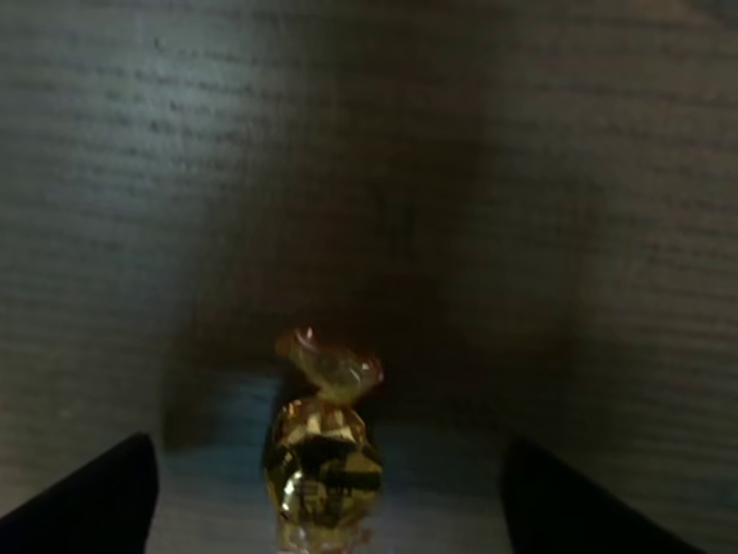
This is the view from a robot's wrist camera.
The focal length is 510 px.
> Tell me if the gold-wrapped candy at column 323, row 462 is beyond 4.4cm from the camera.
Yes.
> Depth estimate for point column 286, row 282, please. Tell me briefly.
Roughly 9cm from the viewpoint.
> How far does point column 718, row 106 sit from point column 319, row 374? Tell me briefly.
Close to 8cm.
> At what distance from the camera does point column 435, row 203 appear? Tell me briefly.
The depth is 9cm.
